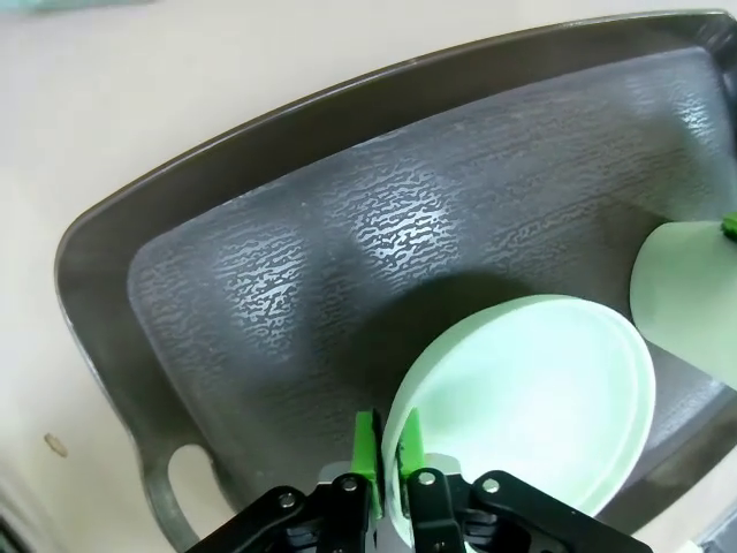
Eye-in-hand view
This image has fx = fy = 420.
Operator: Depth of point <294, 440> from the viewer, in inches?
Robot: 6.7 in
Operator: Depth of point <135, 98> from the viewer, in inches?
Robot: 5.2 in
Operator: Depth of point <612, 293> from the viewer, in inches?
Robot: 7.4 in
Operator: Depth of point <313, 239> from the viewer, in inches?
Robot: 6.0 in
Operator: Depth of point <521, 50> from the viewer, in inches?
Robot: 6.1 in
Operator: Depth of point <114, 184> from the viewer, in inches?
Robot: 5.3 in
